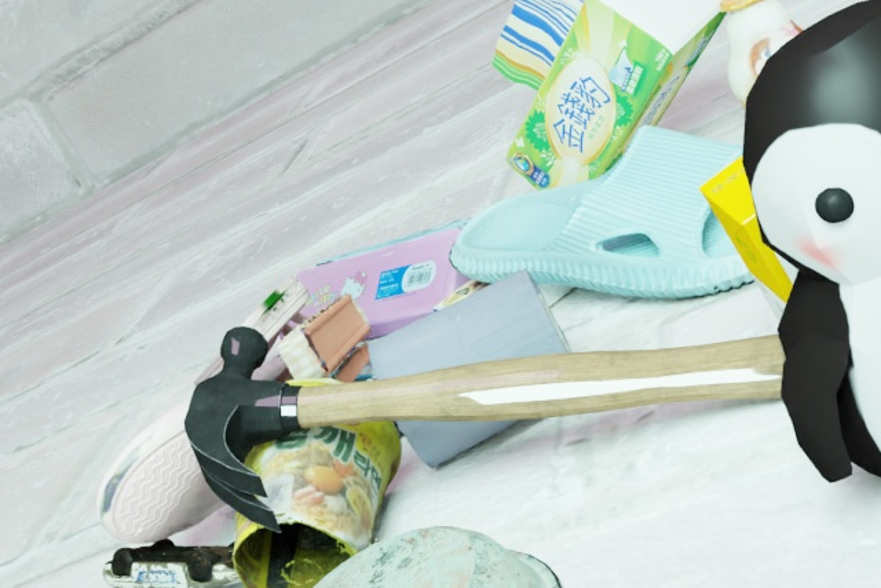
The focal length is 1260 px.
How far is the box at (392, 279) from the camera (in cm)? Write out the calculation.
Edge pixels: (298, 320), (458, 271)
Physical span ≈ 13.9 cm
Span in pixels = √((458 - 298)² + (320 - 271)²) = 167 px
Depth = focal length × physical span / span in pixels = 1260 × 13.9 / 167 = 104.9 cm
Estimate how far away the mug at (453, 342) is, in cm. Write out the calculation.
Edge pixels: (397, 427), (567, 341)
Physical span ≈ 11.5 cm
Span in pixels = √((567 - 397)² + (427 - 341)²) = 191 px
Depth = focal length × physical span / span in pixels = 1260 × 11.5 / 191 = 75.9 cm
